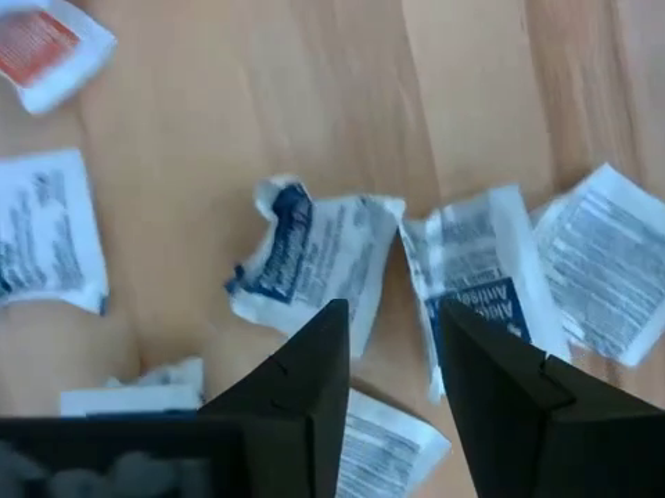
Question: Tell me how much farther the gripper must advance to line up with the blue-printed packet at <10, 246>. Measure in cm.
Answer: Estimated 1.3 centimetres.

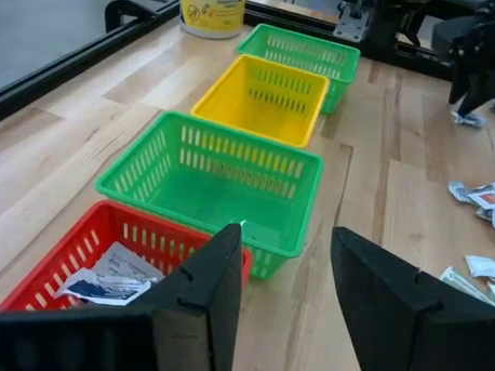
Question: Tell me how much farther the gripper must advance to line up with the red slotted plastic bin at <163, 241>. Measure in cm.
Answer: Estimated 11.3 centimetres.

